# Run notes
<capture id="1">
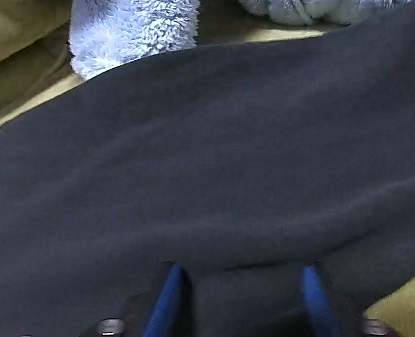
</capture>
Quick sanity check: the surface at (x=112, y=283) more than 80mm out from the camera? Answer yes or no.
Yes
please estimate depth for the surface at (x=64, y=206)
142mm
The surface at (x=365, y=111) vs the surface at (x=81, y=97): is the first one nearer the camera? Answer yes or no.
Yes
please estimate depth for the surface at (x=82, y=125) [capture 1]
176mm
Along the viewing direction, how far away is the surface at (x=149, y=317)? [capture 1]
79mm
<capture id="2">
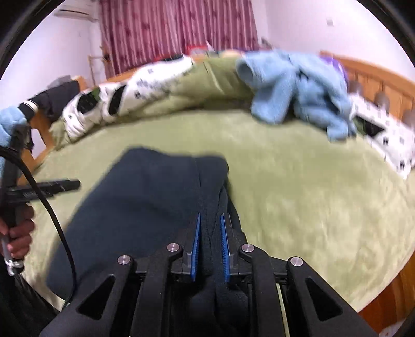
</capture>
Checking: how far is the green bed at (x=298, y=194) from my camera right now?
252mm
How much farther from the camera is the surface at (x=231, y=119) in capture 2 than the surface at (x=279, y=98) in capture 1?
383mm
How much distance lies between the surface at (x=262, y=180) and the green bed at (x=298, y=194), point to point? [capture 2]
73mm
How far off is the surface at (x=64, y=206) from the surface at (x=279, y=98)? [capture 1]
126mm
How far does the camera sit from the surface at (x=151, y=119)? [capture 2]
637mm
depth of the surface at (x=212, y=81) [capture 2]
537mm
